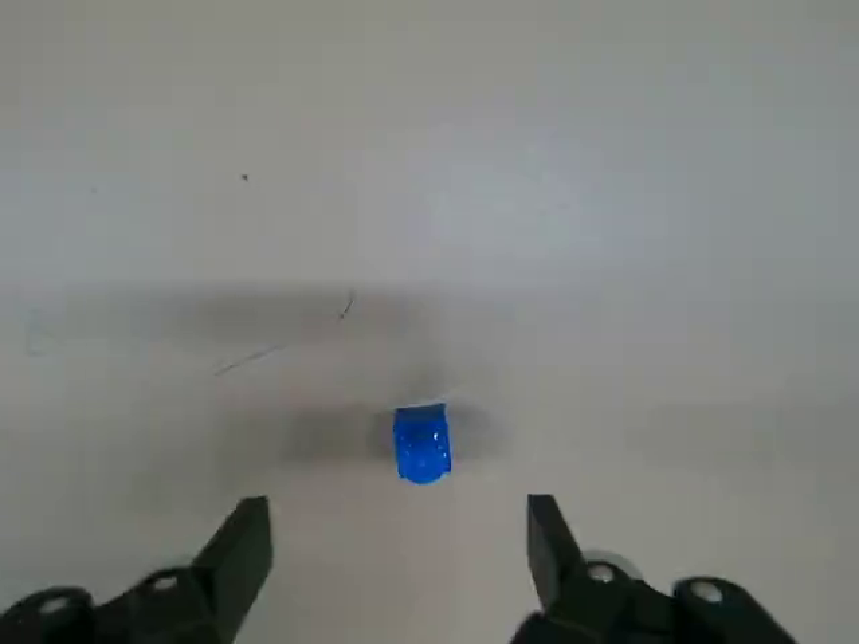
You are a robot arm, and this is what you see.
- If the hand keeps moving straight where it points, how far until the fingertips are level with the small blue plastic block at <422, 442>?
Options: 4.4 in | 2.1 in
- 4.4 in
